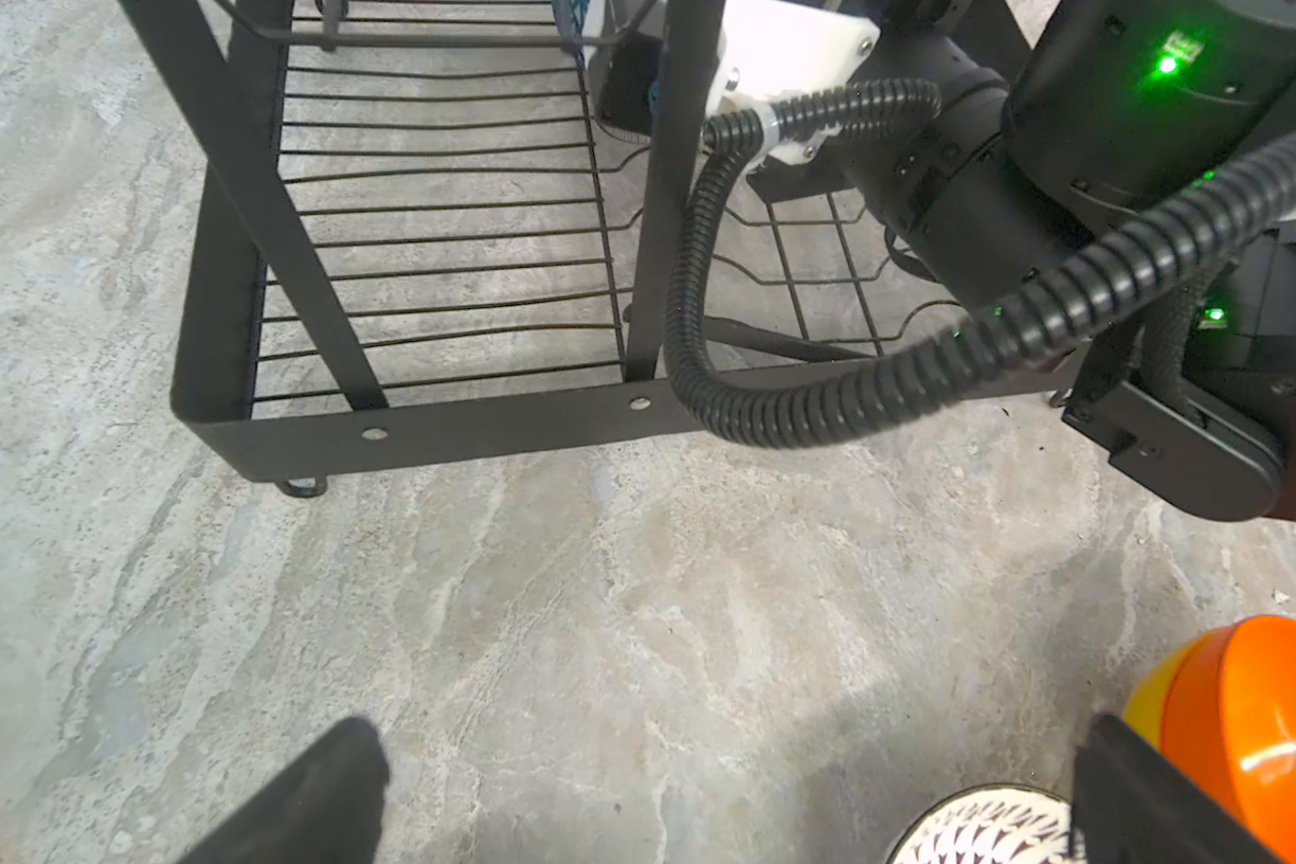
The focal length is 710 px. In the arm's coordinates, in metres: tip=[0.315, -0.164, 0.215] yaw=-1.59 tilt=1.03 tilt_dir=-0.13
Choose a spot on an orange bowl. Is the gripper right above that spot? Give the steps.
Orange bowl: pixel (1287, 737)
Going straight down, the gripper lands at: (630, 796)
Offset right in the picture ≈ 0.255 m
Offset up in the picture ≈ 0.015 m
Picture right, in the arm's axes = (cos(yaw), sin(yaw)) = (cos(-1.59), sin(-1.59)) = (-0.019, -1.000)
Picture up, in the arm's axes = (-sin(yaw), cos(yaw)) = (1.000, -0.019)
Move = offset right · picture right + offset up · picture up = 0.255 · (-0.019, -1.000) + 0.015 · (1.000, -0.019) = (0.010, -0.255) m
New position = tip + move = (0.315, -0.164) + (0.010, -0.255) = (0.325, -0.419) m
Length of the move = √(0.010² + (-0.255)²) = 0.255 m
Lined up (within 0.02 m)? 0.255 ≥ 0.02, so no
